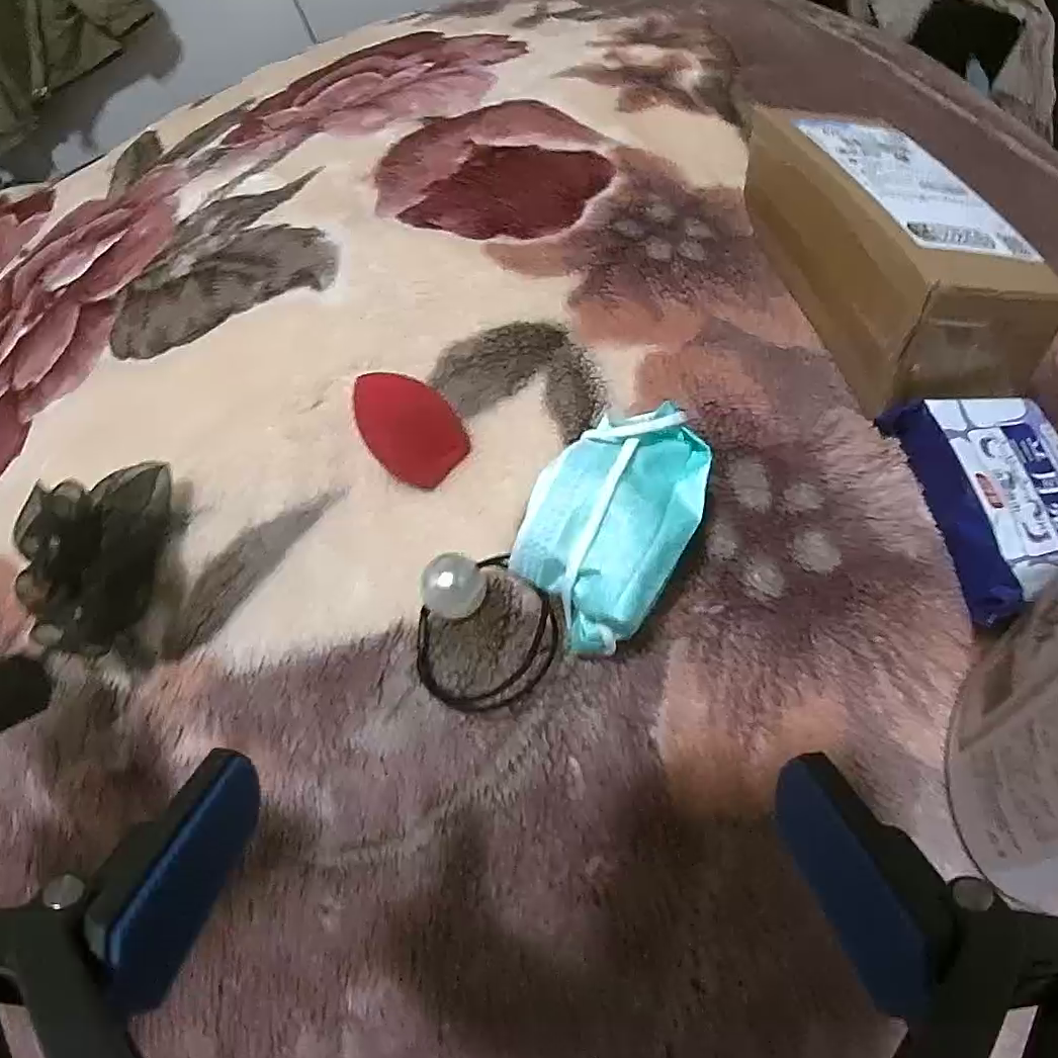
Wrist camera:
In this image, is the red sponge narrower than 1.9 centimetres?
No.
How distant is the blue tissue pack @ (994, 495) from the folded teal face mask @ (615, 530)? Roughly is fine. Don't use digits.
Fifteen centimetres.
Is the red sponge nearer the camera than the cardboard box, or is it the reverse?
The cardboard box.
Say which is nearer to the lens: the pearl or the folded teal face mask.
The folded teal face mask.
